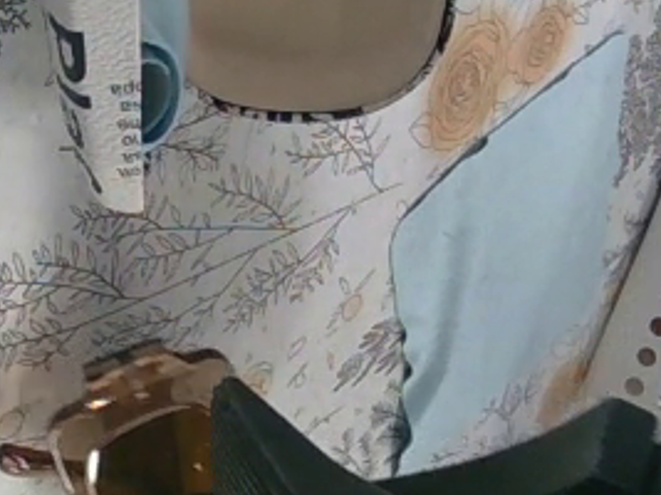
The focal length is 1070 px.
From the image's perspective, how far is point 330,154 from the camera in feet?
0.998

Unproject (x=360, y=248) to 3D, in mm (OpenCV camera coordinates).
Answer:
(7, 0, 336)

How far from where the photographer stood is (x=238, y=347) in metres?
0.306

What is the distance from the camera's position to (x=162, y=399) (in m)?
0.238

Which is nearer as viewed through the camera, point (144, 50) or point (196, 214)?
point (144, 50)

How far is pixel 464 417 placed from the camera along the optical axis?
44.5cm

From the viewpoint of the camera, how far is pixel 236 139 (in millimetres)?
269

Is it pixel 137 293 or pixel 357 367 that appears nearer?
pixel 137 293

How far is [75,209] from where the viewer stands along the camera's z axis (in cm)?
23.4

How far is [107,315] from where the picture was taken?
256 mm

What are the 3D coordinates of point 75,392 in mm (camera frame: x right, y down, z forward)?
(-63, 36, 258)

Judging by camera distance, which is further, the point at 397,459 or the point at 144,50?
the point at 397,459

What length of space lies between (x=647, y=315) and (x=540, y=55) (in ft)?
0.589

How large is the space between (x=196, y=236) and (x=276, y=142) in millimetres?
33

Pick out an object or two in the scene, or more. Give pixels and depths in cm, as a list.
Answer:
- sunglasses [149,469]: 24.1 cm

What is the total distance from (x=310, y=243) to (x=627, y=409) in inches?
4.34

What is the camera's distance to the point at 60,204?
230 mm

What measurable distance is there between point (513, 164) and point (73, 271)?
0.195 metres
